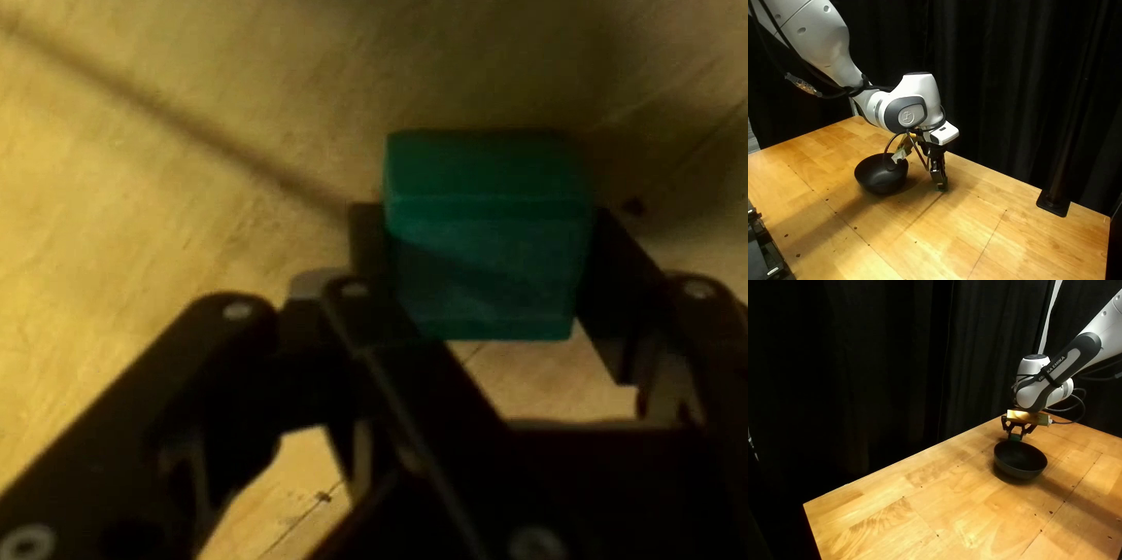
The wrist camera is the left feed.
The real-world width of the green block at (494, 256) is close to 4 centimeters.
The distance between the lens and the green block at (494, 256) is 15 centimeters.
